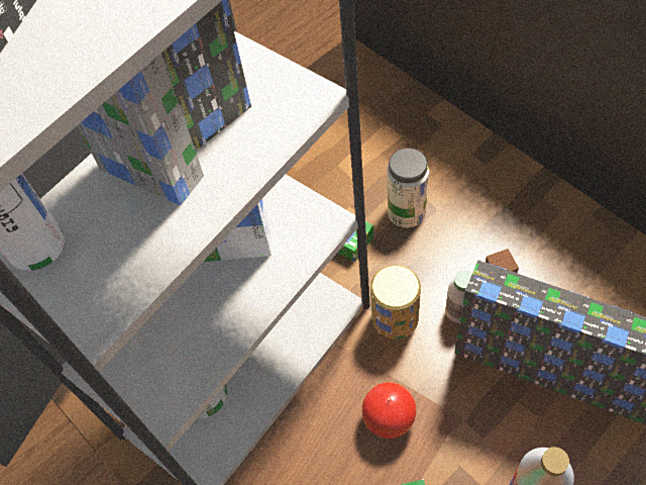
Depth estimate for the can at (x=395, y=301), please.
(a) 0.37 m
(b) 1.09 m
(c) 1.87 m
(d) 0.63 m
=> (b) 1.09 m
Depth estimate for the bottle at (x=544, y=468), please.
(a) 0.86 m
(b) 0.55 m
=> (a) 0.86 m
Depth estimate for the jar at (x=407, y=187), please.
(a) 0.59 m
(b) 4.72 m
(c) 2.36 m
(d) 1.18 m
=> (d) 1.18 m
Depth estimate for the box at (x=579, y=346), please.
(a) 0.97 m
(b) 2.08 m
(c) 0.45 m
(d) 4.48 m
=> (a) 0.97 m
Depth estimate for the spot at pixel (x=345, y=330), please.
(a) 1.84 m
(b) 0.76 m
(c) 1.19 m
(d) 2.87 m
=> (c) 1.19 m
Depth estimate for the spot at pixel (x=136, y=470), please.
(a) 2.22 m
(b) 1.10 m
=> (b) 1.10 m
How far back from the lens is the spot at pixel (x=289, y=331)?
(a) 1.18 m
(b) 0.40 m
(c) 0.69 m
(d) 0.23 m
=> (a) 1.18 m
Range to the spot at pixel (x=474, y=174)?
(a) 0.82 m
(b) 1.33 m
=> (b) 1.33 m
